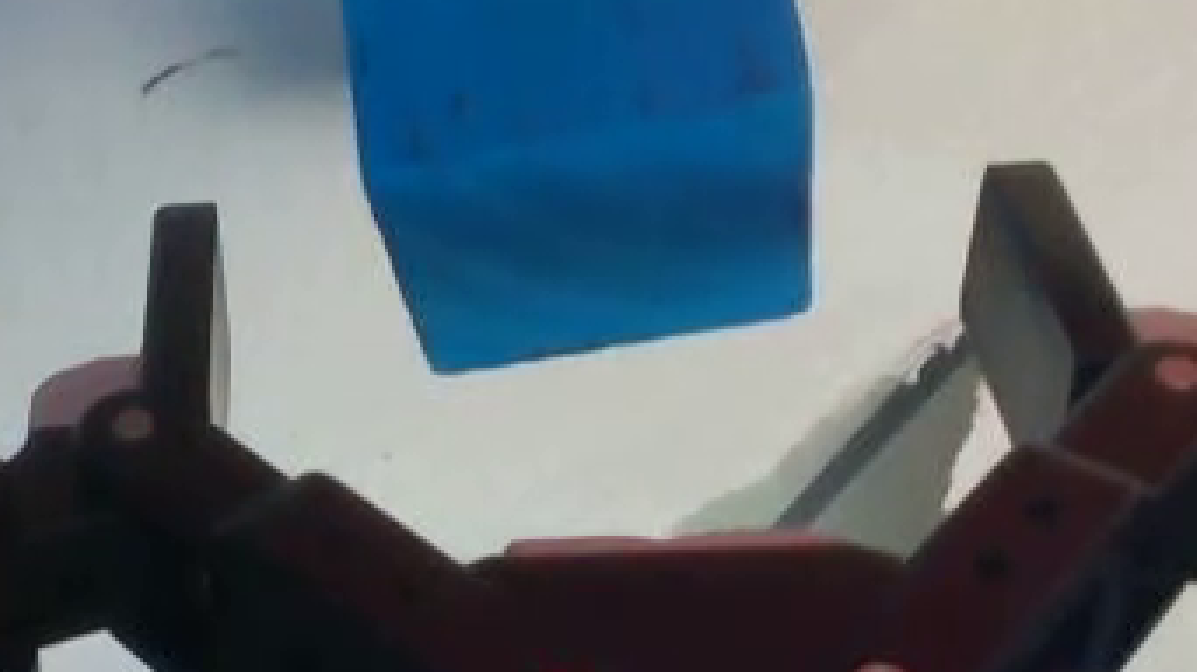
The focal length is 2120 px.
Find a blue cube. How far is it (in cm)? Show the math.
Position in the image: (579, 50)
Edge pixels: (351, 102), (799, 21)
Size in pixels = sqrt((799 - 351)^2 + (102 - 21)^2) = 455 px
True size ≈ 4.9 cm
Distance = focal length * true size / size in pixels = 2120 * 4.9 / 455 = 22.8 cm
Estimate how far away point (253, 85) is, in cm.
30.2
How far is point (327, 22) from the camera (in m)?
0.29
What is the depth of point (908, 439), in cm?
41.0
